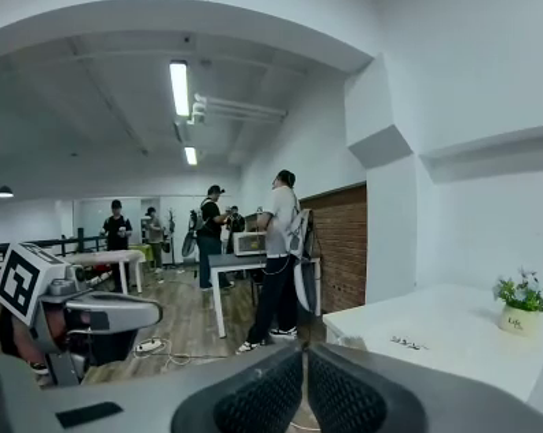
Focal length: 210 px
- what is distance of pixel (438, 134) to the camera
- 87.8 centimeters
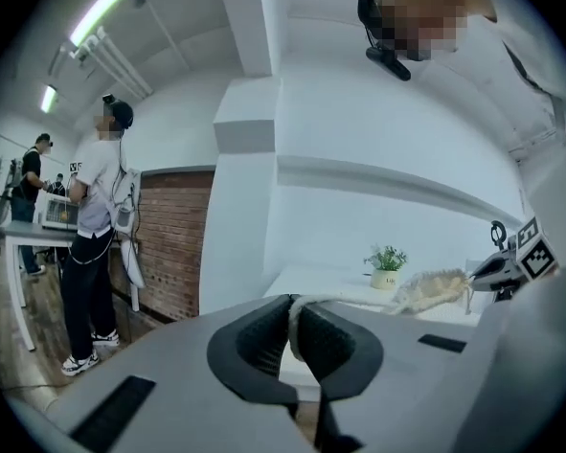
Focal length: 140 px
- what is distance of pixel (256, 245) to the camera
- 85.7 centimeters
